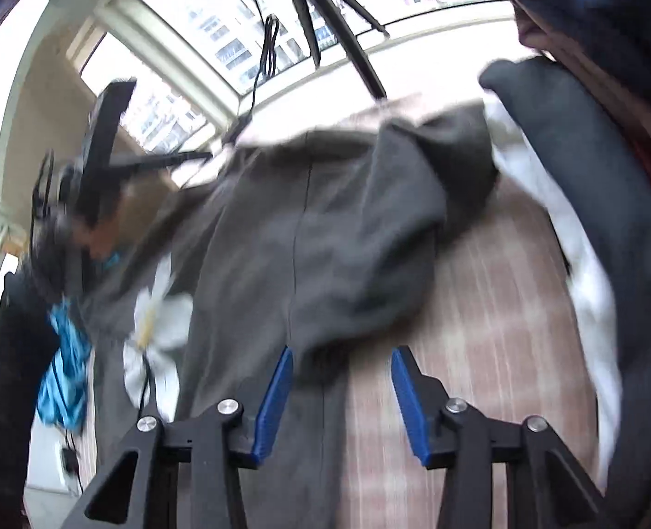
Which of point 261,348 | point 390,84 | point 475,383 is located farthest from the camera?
point 390,84

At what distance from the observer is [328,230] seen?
194mm

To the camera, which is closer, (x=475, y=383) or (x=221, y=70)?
(x=475, y=383)

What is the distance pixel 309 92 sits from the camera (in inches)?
14.40

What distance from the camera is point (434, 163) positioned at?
0.514ft

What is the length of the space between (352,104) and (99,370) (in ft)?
1.764

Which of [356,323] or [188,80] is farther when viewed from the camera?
[188,80]

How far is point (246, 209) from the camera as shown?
0.240 m

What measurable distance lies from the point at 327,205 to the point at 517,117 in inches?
5.60

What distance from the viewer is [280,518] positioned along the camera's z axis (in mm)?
132

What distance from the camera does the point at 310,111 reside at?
33.4cm

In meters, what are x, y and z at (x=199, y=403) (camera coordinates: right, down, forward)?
(-0.105, 0.112, 0.198)

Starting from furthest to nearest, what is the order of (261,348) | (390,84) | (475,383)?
(390,84) → (261,348) → (475,383)

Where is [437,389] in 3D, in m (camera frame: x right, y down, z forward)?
(0.037, 0.041, 0.083)

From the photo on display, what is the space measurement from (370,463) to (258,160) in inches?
9.89

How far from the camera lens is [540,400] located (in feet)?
0.345

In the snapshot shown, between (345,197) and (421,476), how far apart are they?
0.188 m

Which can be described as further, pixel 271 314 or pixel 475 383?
pixel 271 314

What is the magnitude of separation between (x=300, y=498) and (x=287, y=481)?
0.015 meters

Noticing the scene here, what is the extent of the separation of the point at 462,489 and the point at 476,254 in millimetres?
143

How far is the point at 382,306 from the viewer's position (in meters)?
0.154

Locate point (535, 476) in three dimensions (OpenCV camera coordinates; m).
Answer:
(0.051, 0.051, 0.040)

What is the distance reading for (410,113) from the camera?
241 millimetres
